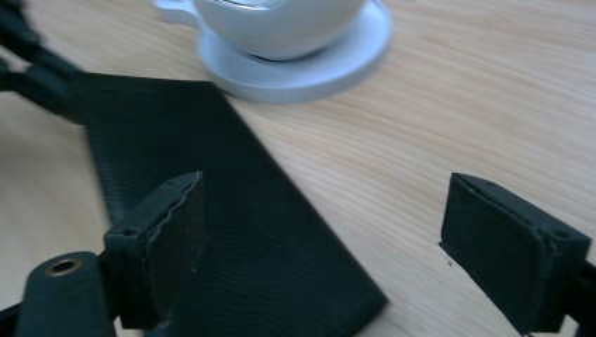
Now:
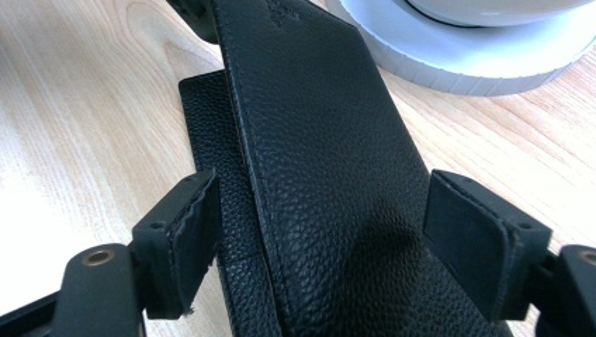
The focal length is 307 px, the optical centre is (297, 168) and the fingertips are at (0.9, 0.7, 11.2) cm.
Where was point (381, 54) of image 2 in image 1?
[242, 91]
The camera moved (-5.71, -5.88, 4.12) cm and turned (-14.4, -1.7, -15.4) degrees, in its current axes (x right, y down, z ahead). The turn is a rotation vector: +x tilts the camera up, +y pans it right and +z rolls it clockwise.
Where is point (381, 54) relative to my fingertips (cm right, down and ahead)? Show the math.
In image 1: (242, 91)
Lens distortion: small
Corrected for the turn = (242, 91) rotated by (14.4, 1.7, 15.4) degrees = (282, -10)
Parallax in x = 282 - 381 = -99 px
Pixels from centre = 282 - 297 = -15 px
Depth = (focal length * move right - pixels from centre * move ahead) / parallax = (307 * (-5.71) - (-15) * 4.12) / (-99) = (-1752.97 - (-61.8)) / (-99) = -1691.17 / (-99) = 17.1 cm
Right of the camera = (x - centre x) * depth / focal length = (381 - 297) * 17.1 / 307 = 4.7 cm
Down from the camera = (y - centre y) * depth / focal length = (54 - 168) * 17.1 / 307 = -6.3 cm
From the fingertips = (right, down, depth) - fingertips = (4.7, -6.3, 17.1) - (0.9, 0.7, 11.2) = (3.8, -7.0, 5.9) cm
Would closing now pinch that exact spot? no
